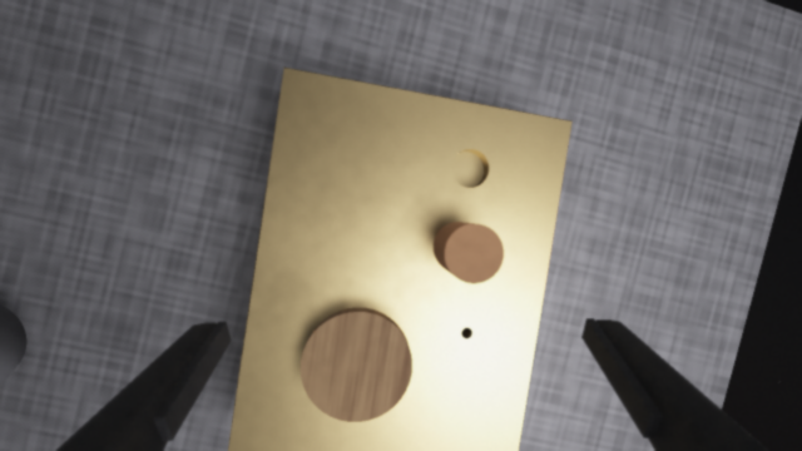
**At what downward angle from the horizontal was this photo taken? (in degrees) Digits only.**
85

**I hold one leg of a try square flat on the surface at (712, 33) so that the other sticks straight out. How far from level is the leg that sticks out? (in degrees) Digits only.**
90

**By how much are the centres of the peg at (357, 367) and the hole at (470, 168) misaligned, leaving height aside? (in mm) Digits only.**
91

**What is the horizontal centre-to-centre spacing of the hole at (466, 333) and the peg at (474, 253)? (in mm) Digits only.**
36

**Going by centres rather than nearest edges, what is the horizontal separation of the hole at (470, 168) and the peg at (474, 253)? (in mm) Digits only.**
33

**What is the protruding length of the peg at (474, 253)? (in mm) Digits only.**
24

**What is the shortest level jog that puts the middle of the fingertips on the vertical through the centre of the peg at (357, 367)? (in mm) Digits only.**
31

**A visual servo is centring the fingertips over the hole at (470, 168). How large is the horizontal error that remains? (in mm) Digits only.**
60

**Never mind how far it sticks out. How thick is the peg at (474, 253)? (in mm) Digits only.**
21

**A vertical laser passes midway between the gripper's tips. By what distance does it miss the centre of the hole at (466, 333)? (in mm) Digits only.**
35

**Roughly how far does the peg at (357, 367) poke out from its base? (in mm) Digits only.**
7

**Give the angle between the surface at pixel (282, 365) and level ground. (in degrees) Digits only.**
0

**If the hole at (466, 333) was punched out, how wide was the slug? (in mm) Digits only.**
5

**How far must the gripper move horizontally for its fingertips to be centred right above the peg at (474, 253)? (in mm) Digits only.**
32

